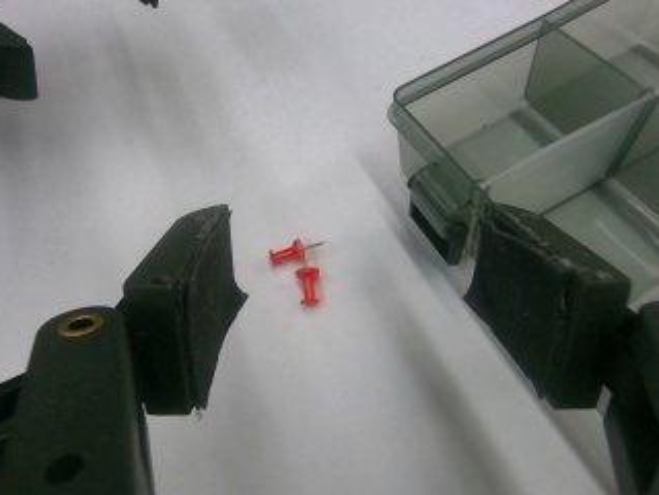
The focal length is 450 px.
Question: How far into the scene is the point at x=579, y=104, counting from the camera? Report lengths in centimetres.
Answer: Around 16.6 centimetres.

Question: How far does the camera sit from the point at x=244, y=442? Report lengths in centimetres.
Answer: Around 14.8 centimetres.

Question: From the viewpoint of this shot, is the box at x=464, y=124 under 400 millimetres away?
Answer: Yes.

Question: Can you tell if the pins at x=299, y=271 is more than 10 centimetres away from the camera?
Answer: Yes.

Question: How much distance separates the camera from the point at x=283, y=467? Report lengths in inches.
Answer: Around 5.6 inches.

